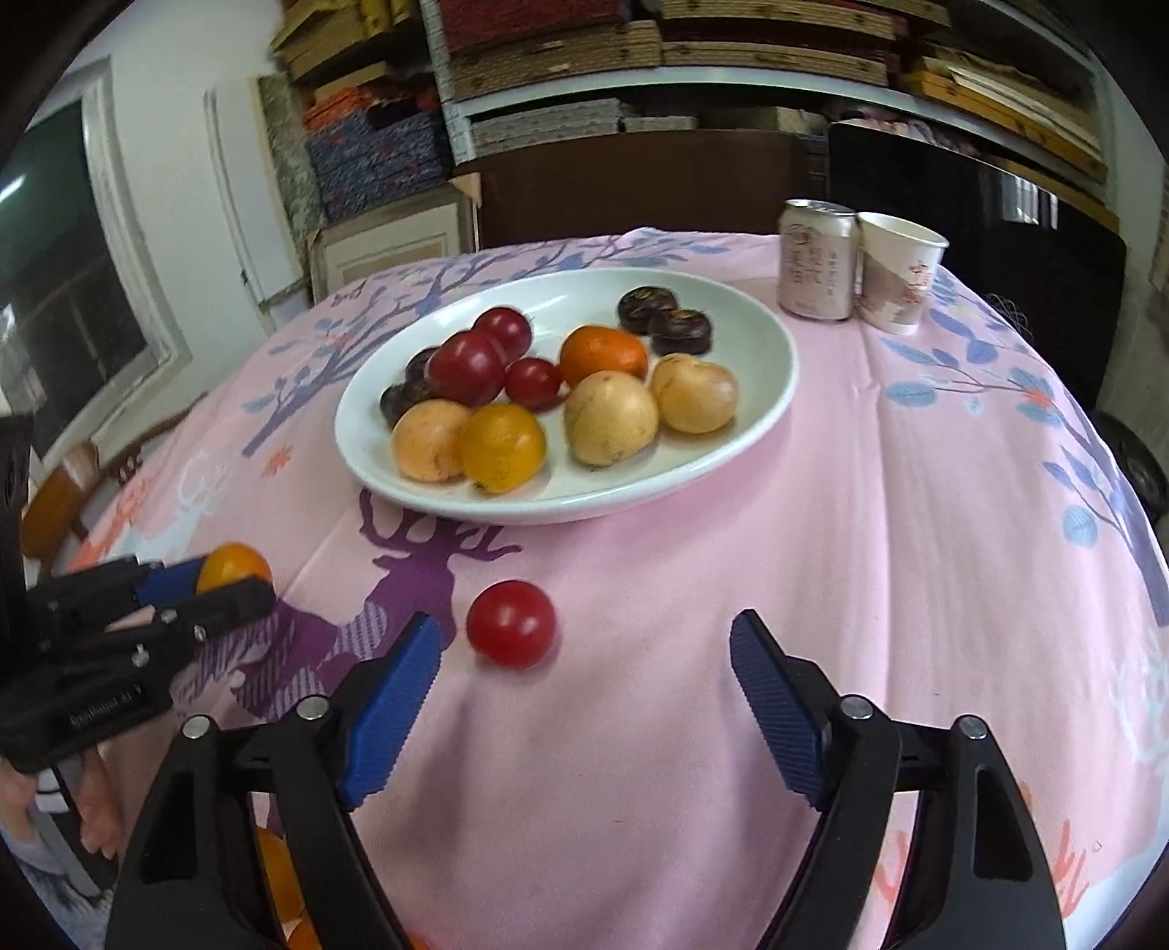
Grasp planning: width of the loose red tomato? Report lengths in centimetres.
Answer:
3.0 cm
Looking at this photo, is the paper cup or the loose red tomato farther from where the picture was taken?
Answer:
the paper cup
Depth of the drink can from the viewer? Report lengths in centimetres.
Answer:
26.3 cm
